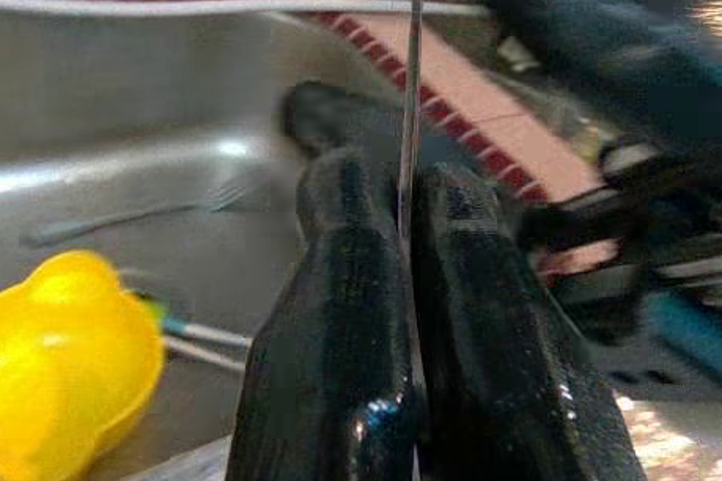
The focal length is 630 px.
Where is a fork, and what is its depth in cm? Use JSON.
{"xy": [222, 197], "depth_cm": 52.8}
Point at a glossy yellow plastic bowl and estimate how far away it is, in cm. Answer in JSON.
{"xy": [51, 367], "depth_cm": 36.0}
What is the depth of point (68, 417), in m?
0.343
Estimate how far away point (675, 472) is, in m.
0.237
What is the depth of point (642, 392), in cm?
13.4
